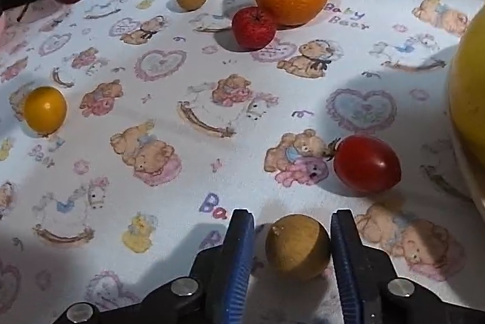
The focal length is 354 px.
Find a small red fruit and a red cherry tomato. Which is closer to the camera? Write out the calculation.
Small red fruit: pixel (253, 27), depth: about 20.3 cm
Red cherry tomato: pixel (367, 164), depth: about 13.6 cm
Comparison: 13.6 < 20.3
Closer to the camera: red cherry tomato
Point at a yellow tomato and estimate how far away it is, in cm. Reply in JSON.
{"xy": [45, 110], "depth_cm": 16.9}
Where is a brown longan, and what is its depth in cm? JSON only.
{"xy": [296, 246], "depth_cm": 11.1}
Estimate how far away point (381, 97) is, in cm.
18.4
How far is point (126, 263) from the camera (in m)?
0.13
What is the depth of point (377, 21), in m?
0.23
